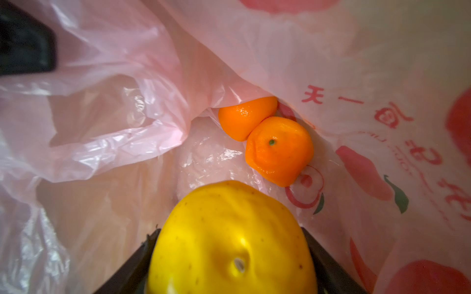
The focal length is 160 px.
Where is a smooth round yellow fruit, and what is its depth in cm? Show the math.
Position in the image: (231, 246)
Opposite edges: (158, 237), (304, 237)
Apparent size = 304 - 158 = 146 px
Physical size ~ 6.9 cm
Depth = focal length * physical size / apparent size = 160 * 6.9 / 146 = 7.6 cm
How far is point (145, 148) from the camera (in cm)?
11.9
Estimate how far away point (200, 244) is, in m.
0.07
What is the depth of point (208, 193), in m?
0.09
